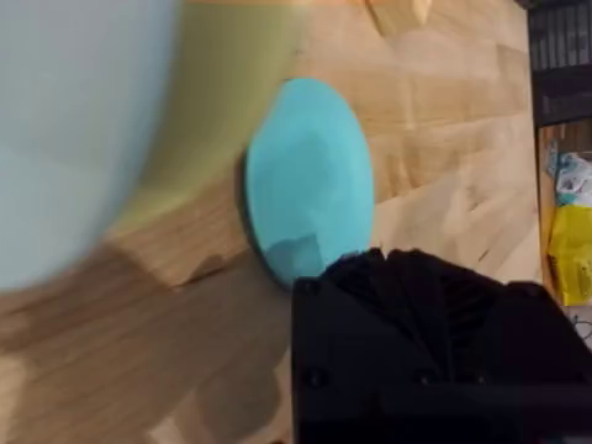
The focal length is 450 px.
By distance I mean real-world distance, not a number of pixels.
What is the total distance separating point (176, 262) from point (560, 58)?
1810 millimetres

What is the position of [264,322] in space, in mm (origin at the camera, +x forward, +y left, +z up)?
(211, 15, -47)

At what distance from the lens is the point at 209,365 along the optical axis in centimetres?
18.3

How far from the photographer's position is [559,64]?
1.595 m

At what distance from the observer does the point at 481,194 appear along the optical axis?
1.661ft

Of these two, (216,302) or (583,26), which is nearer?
(216,302)

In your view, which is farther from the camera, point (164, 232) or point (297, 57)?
point (297, 57)

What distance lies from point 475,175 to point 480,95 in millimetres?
96

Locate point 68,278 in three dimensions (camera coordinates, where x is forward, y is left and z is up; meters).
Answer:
(0.138, 0.071, -0.018)

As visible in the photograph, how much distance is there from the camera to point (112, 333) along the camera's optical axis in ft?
0.490

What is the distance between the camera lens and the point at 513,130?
0.632m

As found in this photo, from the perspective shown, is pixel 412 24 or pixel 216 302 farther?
pixel 412 24

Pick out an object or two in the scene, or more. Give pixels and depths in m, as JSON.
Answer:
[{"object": "blue plate", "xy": [311, 174], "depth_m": 0.237}]

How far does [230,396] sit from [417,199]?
229mm

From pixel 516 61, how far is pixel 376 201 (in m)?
0.486

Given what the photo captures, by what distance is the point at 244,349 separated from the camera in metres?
0.200

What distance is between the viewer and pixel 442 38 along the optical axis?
16.35 inches

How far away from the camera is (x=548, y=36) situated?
160.4 cm
